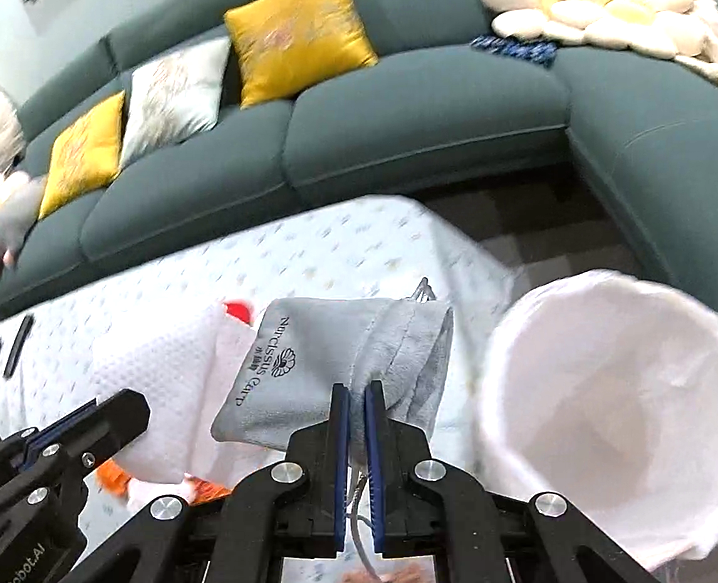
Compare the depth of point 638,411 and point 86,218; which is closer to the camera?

Point 638,411 is the nearer one.

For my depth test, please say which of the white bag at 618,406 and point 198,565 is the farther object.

The white bag at 618,406 is farther.

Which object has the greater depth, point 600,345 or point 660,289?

Point 600,345 is more distant.

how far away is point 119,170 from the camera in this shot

Its depth is about 110.3 cm.

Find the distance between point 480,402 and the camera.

It's about 26.1 cm away.

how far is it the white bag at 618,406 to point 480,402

Approximately 26.2 cm.

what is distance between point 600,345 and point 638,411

It's about 11.6 cm.

